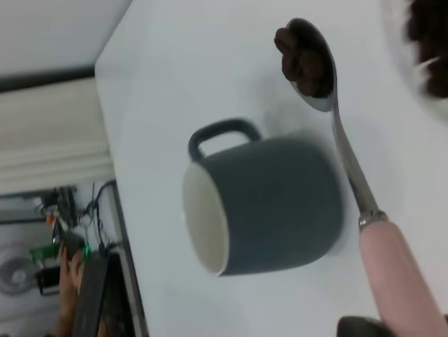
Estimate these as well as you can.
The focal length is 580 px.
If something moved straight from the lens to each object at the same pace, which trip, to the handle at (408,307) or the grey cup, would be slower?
the grey cup
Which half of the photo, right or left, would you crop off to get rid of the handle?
right
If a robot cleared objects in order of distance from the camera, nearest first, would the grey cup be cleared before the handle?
no
